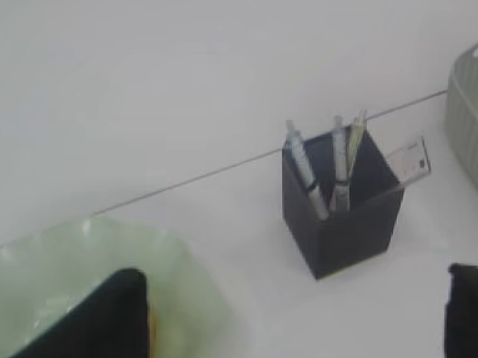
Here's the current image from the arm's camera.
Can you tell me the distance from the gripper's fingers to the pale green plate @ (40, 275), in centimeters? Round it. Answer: 43 cm
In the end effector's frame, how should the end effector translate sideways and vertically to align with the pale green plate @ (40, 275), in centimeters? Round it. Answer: left 20 cm and down 20 cm
